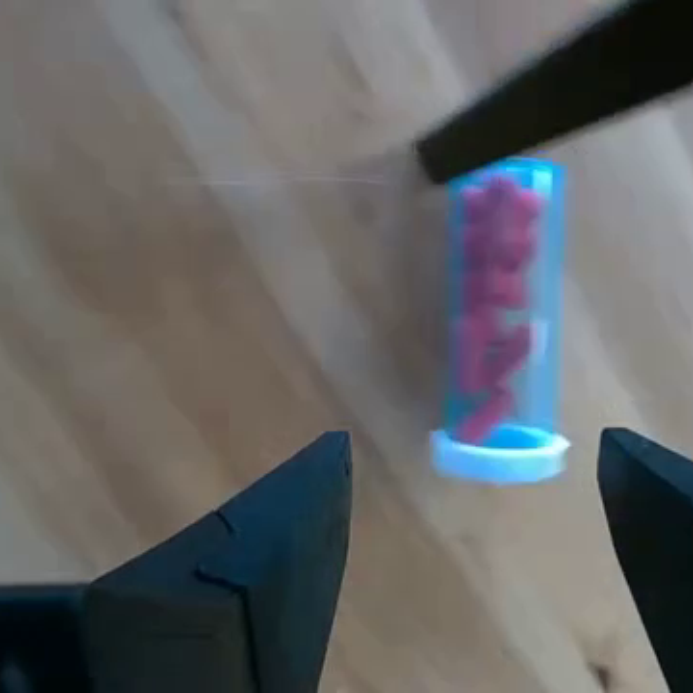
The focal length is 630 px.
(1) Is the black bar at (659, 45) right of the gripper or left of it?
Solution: right
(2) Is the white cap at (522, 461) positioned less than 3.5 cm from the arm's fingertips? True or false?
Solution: true
